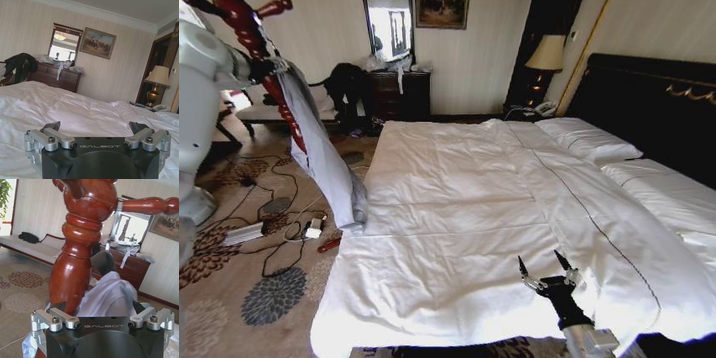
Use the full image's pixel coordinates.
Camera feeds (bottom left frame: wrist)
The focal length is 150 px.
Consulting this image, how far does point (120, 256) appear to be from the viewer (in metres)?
2.849

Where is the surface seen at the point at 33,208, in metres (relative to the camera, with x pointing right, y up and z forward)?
(-1.312, 1.420, 3.483)

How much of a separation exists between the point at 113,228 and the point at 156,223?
85.7cm

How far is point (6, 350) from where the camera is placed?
1.347 m

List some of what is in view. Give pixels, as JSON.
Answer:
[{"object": "clothes", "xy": [110, 291]}]

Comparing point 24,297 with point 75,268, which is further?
point 24,297

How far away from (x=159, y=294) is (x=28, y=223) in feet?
11.663

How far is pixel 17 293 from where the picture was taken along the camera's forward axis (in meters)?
2.165

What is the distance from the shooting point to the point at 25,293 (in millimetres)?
2213

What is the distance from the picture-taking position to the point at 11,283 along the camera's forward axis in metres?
2.358

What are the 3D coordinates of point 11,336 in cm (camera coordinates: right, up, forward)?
(-79.3, -69.5, 149.9)

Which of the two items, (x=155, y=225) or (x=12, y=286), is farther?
(x=155, y=225)

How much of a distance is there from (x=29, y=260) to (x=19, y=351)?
2.372 metres

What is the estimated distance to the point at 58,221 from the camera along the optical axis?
3438 mm

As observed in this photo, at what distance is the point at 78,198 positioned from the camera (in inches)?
8.62

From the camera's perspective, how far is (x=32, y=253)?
2.967 metres

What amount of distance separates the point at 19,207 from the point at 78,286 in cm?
396.6

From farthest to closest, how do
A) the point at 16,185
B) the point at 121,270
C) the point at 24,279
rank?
the point at 16,185, the point at 121,270, the point at 24,279
